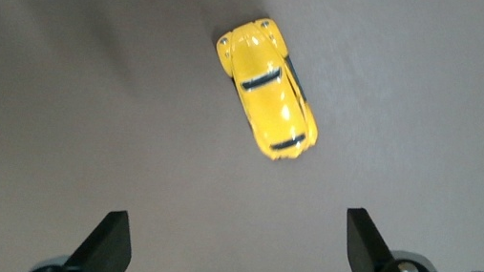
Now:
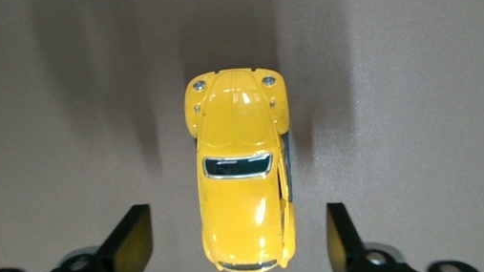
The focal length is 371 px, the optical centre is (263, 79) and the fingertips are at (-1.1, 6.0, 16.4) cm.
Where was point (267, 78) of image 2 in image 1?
[264, 23]
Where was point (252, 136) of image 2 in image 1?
[265, 61]
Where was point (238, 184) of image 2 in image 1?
[265, 90]
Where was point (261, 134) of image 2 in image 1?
[270, 58]
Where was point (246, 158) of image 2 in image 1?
[266, 75]
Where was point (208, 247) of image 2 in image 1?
[258, 136]
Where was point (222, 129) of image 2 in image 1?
[246, 62]
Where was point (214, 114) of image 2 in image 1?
[238, 54]
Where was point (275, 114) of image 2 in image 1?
[275, 43]
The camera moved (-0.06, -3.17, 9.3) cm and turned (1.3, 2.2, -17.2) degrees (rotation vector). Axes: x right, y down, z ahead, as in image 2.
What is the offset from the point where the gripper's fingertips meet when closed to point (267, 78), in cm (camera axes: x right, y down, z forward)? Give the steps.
In image 1: (264, 23)
Lens distortion: small
Corrected for the turn = (264, 23) rotated by (-1.3, -2.2, 17.2) degrees = (265, 32)
Disparity in y = 32 − 78 = -46 px
Pixels from centre = 32 − 79 = -47 px
Depth = (focal length × move down − pixels from centre × move ahead) / disparity = (371 × (-3.17) − (-47) × 9.3) / (-46) = (-1176.07 − (-437.1)) / (-46) = -738.97 / (-46) = 16.1 cm
Right of the camera = (x − centre x) × depth / focal length = (267 − 263) × 16.1 / 371 = 0.2 cm
Down from the camera = (y − centre y) × depth / focal length = (78 − 79) × 16.1 / 371 = 0.0 cm
Offset = (right, down, depth) − fingertips = (0.2, 0.0, 16.1) − (-1.1, 6.0, 16.4) = (1.3, -6.0, -0.3) cm
Between the fingers? no
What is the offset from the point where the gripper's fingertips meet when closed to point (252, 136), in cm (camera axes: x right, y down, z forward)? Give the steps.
In image 1: (265, 61)
Lens distortion: small
Corrected for the turn = (265, 61) rotated by (-1.3, -2.2, 17.2) degrees = (255, 69)
Disparity in y = 69 − 136 = -67 px
Pixels from centre = 69 − 79 = -10 px
Depth = (focal length × move down − pixels from centre × move ahead) / disparity = (371 × (-3.17) − (-10) × 9.3) / (-67) = (-1176.07 − (-93)) / (-67) = -1083.07 / (-67) = 16.2 cm
Right of the camera = (x − centre x) × depth / focal length = (252 − 263) × 16.2 / 371 = -0.5 cm
Down from the camera = (y − centre y) × depth / focal length = (136 − 79) × 16.2 / 371 = 2.5 cm
Offset = (right, down, depth) − fingertips = (-0.5, 2.5, 16.2) − (-1.1, 6.0, 16.4) = (0.6, -3.5, -0.2) cm
Between the fingers? no
